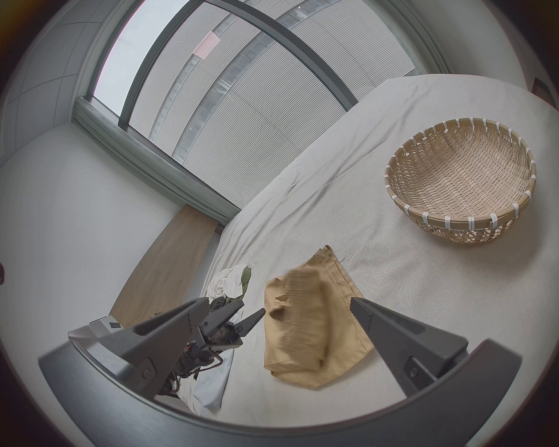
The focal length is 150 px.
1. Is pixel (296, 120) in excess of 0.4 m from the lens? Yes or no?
Yes.
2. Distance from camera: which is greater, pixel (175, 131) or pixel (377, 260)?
pixel (175, 131)
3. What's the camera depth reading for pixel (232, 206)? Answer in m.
1.431
